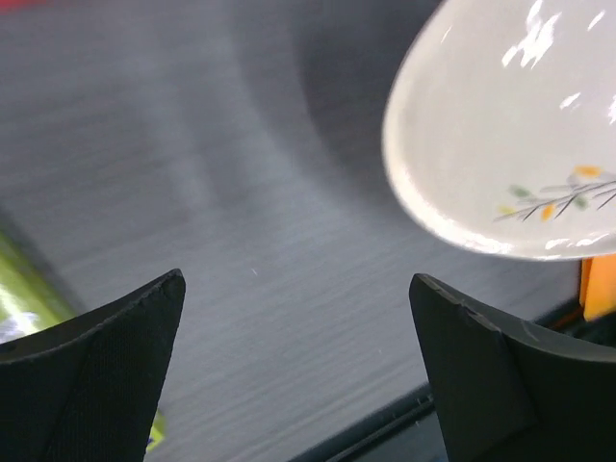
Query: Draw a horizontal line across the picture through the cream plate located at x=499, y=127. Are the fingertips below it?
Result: Yes.
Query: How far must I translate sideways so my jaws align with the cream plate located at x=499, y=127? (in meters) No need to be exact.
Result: I'd say 0.11 meters to the right.
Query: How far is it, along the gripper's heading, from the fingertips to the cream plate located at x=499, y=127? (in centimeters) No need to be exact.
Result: About 9 centimeters, forward only.
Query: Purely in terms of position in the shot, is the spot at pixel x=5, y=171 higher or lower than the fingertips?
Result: The spot at pixel x=5, y=171 is higher in the shot.
